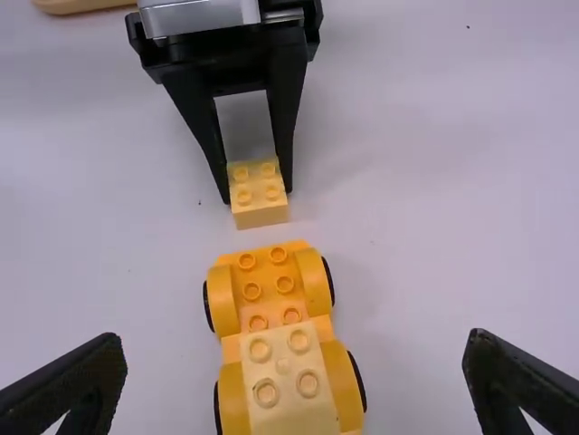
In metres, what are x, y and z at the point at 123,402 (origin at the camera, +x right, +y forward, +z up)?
(-0.078, 0.165, -0.085)

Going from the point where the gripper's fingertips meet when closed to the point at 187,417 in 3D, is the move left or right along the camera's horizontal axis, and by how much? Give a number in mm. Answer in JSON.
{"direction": "left", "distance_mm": 48}

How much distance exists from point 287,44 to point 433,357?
17.0 centimetres

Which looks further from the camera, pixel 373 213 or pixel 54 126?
pixel 54 126

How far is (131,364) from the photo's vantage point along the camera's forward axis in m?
0.174

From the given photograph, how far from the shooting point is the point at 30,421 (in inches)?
2.48

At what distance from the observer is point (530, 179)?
228mm

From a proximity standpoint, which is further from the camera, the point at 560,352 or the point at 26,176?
the point at 26,176

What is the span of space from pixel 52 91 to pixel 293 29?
22.4cm

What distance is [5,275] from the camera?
0.658 feet

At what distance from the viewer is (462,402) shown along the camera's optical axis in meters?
0.162

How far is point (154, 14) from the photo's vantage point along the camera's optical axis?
0.135 m

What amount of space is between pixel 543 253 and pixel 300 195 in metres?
0.144

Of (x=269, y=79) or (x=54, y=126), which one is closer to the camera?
(x=269, y=79)

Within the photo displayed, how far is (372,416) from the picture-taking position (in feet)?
0.524

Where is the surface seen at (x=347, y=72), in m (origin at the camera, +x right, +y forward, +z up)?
(0.047, 0.289, 0.122)

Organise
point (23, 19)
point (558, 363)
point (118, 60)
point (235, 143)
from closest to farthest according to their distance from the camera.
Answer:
point (558, 363) < point (235, 143) < point (118, 60) < point (23, 19)

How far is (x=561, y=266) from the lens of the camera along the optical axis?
0.196m

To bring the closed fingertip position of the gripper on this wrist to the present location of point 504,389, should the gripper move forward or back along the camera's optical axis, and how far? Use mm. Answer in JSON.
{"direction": "back", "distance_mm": 18}

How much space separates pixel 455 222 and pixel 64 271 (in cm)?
23.0

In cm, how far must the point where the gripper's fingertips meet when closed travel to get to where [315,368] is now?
4.6

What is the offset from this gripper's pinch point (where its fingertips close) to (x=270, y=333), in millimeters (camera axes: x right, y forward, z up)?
(-9, 46, -10)

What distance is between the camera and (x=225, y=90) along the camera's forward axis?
8.04 inches

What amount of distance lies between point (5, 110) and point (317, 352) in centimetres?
30.3

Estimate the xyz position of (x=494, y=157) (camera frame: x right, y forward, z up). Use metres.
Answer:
(0.138, 0.238, 0.044)

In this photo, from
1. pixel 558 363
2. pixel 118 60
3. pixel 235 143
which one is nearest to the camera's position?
pixel 558 363

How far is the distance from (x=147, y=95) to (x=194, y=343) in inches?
7.89
